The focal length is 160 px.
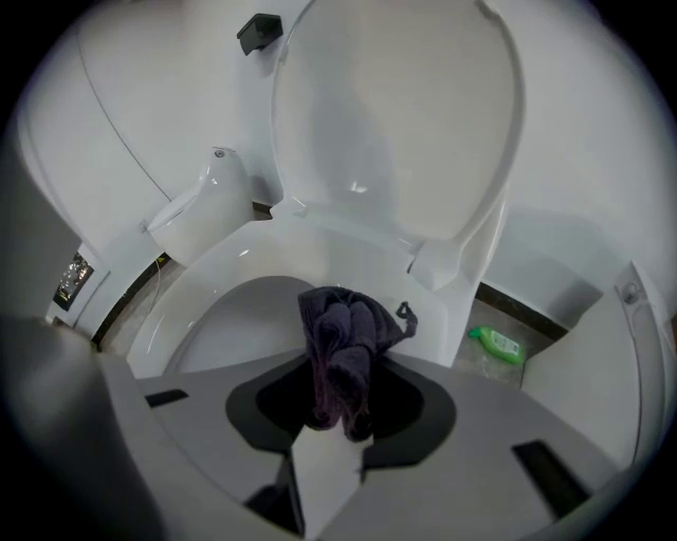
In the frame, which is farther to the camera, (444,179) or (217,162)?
(217,162)

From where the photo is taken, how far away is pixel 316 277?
204 mm

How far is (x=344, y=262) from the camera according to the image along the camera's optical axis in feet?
0.632

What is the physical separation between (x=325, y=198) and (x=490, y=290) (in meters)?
0.684

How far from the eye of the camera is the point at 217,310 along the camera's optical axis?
208 millimetres

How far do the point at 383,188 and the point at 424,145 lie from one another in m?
0.073

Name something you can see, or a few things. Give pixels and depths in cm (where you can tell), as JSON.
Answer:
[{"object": "green bottle", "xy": [497, 346]}, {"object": "cloth", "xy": [342, 338], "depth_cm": 8.1}]

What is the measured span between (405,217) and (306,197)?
0.582ft

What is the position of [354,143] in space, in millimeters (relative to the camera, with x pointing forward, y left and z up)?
(178, -18, 171)

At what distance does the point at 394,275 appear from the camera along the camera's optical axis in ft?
0.545

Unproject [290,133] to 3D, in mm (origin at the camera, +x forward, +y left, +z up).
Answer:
(212, 85, 232)

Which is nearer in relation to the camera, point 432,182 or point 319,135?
point 432,182

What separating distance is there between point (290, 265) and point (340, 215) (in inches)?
4.36

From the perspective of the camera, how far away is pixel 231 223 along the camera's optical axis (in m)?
0.785

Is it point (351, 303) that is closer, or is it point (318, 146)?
point (351, 303)

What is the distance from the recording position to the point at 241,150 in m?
0.862

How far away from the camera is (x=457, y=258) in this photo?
6.30 inches

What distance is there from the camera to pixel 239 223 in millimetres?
827
